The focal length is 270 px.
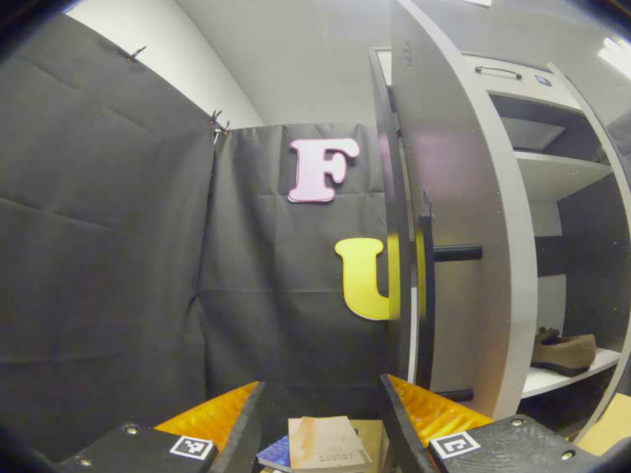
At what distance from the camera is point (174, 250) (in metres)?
0.89

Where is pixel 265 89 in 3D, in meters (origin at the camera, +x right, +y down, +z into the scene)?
(-0.518, -1.739, 2.366)

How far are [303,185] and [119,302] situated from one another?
88.3 centimetres

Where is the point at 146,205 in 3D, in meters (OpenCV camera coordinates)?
(-0.578, -0.125, 0.783)

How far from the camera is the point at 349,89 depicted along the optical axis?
2.36 meters

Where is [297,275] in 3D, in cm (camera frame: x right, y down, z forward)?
(-7.1, 17.0, 101.7)

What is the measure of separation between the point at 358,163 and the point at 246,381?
1.16 meters

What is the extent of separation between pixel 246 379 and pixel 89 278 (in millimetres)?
711

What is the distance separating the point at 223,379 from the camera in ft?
2.87

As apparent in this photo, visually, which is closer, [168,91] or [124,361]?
[124,361]

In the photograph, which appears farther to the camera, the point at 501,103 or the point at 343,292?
the point at 343,292

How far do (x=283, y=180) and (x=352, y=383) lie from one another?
1.00 m

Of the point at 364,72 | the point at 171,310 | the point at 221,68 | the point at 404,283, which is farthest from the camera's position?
the point at 364,72

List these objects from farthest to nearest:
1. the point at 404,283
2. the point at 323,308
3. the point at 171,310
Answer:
the point at 323,308 > the point at 171,310 > the point at 404,283

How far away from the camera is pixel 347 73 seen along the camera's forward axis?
2.13 m

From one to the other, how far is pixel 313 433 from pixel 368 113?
3.22m

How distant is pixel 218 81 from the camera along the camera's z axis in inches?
71.57

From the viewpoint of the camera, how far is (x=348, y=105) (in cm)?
264.3

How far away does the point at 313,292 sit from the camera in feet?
3.26

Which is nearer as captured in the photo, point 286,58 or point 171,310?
point 171,310

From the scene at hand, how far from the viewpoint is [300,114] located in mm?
2854

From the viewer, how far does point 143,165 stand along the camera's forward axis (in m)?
0.77

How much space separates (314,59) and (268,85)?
59.4cm
